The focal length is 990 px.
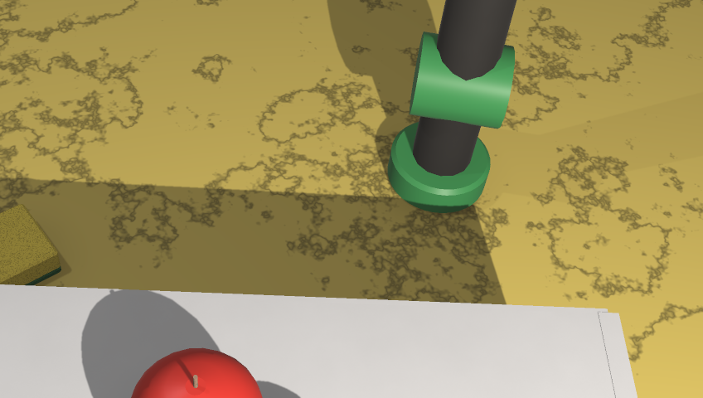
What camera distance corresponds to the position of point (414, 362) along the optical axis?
2.109ft

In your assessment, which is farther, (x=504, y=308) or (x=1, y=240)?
(x=1, y=240)

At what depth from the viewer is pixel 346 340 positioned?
64.8 cm

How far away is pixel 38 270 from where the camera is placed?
0.856 metres

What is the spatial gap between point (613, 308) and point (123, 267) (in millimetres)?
448

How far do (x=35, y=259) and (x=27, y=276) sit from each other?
0.055 feet

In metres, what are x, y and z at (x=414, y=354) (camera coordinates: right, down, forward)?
(0.041, 0.101, 0.647)

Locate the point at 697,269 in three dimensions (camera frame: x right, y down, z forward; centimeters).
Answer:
(33.2, 6.7, 95.5)

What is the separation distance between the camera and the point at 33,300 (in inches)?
25.29

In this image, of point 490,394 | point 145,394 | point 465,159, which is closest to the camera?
point 145,394

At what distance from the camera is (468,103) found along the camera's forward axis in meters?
0.862

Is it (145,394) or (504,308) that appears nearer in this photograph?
(145,394)

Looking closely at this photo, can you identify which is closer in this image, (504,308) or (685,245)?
(504,308)

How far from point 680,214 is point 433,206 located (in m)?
0.255

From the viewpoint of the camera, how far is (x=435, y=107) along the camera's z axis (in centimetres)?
86.8

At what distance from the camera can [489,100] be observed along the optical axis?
85.8cm

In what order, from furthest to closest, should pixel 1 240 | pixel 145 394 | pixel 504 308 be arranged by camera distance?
pixel 1 240 > pixel 504 308 > pixel 145 394

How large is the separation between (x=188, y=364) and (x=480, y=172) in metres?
0.477

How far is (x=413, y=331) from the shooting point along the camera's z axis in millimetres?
658

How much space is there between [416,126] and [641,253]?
0.250 metres

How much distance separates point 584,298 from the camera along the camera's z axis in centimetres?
91.9

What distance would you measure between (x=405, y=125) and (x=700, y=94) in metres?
0.346

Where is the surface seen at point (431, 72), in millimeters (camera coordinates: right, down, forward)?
(69, -108, 854)
